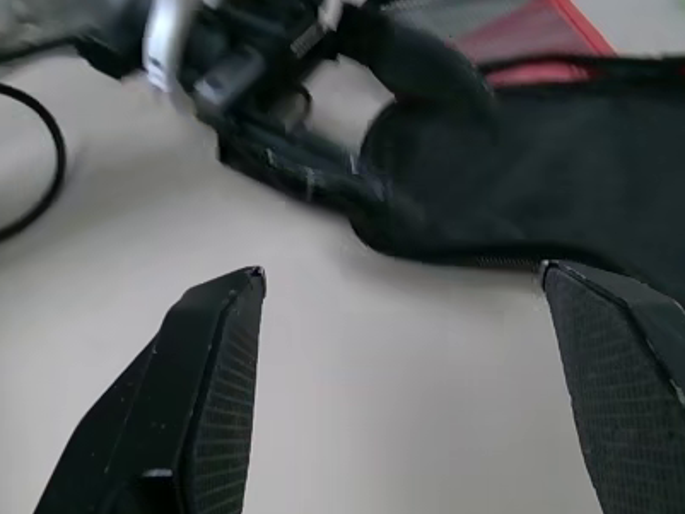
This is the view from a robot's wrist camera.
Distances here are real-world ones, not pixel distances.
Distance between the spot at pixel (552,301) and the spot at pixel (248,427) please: ~0.050 m
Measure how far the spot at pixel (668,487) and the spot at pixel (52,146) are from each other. ~0.349 m
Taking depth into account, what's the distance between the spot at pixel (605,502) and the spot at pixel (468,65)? ~0.225 m
